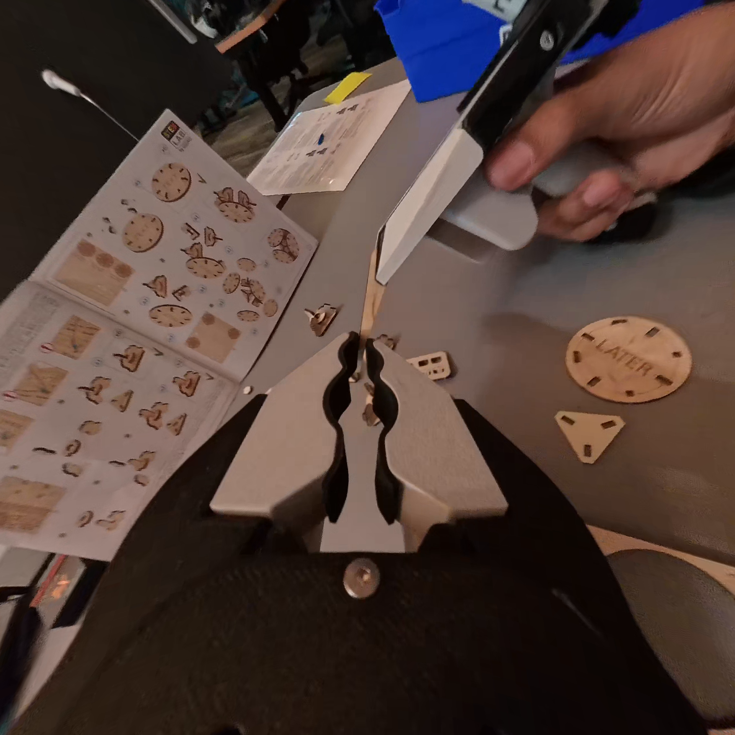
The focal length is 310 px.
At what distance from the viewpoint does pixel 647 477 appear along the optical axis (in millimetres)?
145

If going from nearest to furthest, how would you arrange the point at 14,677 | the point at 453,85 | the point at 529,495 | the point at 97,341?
the point at 529,495
the point at 97,341
the point at 14,677
the point at 453,85

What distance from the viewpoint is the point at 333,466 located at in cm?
7.3

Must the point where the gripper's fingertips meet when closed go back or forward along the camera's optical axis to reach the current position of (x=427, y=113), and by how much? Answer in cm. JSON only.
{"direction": "forward", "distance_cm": 23.0}

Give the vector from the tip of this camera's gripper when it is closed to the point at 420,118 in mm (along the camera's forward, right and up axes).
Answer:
(233, 67, 297)

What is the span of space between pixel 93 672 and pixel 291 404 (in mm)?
60

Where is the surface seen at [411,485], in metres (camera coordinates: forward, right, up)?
(0.068, 0.010, -0.026)

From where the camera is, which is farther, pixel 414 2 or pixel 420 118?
pixel 420 118

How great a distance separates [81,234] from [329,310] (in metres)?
0.197

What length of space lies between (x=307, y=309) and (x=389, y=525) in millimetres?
197

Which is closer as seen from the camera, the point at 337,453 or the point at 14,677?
the point at 337,453

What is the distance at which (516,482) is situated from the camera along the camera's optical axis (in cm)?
7.0

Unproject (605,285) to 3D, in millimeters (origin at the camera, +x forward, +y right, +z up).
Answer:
(193, 149, 51)

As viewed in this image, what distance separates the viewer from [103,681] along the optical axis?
0.132ft

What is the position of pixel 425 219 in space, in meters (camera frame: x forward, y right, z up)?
(0.129, 0.024, 0.062)

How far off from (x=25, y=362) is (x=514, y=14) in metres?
0.374

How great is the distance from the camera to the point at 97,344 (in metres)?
0.244

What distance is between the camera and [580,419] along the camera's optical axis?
0.165 metres

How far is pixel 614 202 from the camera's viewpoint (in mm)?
152

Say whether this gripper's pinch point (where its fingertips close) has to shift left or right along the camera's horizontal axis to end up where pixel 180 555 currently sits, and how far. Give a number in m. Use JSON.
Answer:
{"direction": "left", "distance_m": 0.034}

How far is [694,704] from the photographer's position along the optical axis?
0.367 ft

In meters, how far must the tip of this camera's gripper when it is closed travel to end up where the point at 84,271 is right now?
0.242

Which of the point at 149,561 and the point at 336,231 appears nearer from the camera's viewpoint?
the point at 149,561

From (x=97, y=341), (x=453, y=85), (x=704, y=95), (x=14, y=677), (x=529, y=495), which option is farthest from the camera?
(x=453, y=85)

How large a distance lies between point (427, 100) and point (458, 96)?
0.044 meters

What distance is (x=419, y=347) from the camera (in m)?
0.237

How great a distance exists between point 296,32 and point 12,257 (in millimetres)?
2837
